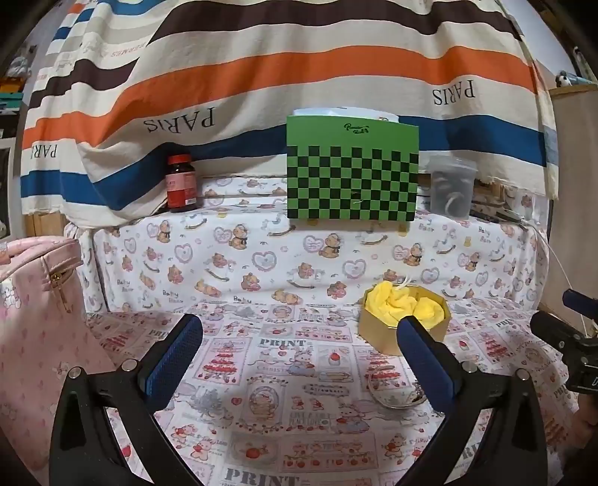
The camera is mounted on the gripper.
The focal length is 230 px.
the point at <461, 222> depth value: 301 mm
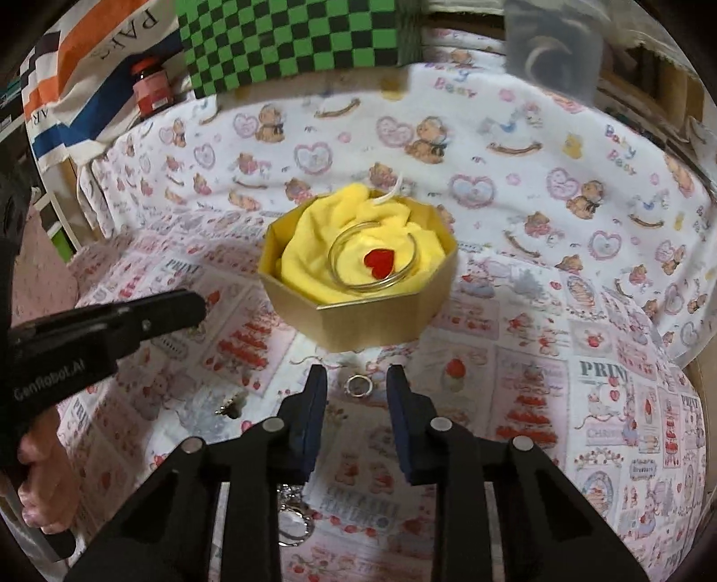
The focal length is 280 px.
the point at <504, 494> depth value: 55 mm
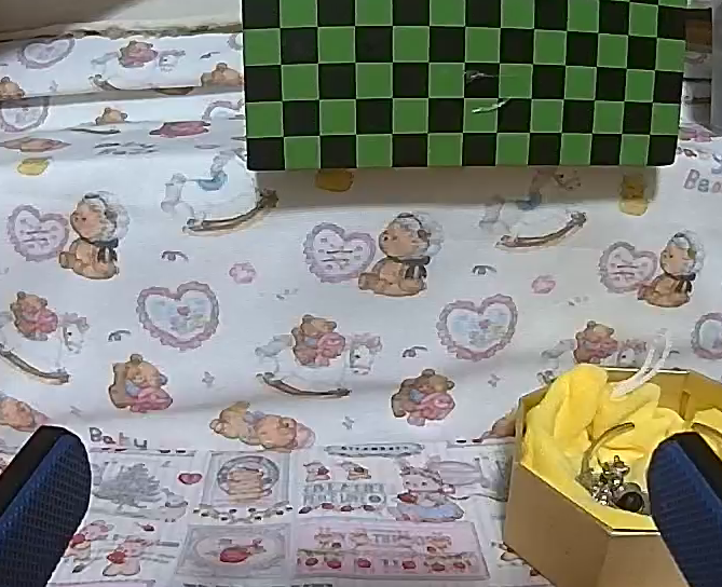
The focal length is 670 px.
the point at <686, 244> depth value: 286 mm
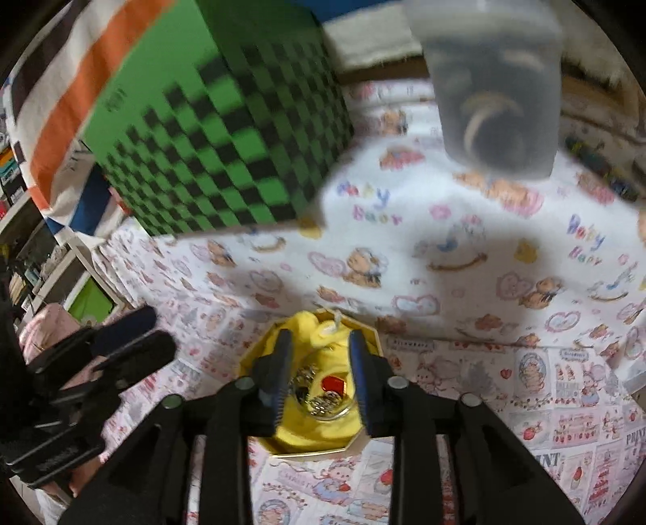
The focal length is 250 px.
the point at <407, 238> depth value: 133 mm
